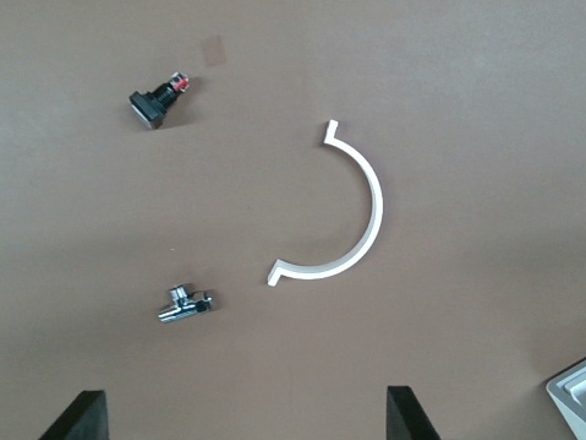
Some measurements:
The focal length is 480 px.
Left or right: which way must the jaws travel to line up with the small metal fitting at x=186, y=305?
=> left
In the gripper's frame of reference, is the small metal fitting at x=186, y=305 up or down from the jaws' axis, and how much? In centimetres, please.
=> down 6.8
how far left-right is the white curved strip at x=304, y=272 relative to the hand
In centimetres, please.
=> right 3.8
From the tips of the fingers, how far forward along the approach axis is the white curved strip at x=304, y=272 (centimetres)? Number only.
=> 37.0
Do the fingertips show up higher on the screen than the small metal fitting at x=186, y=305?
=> no
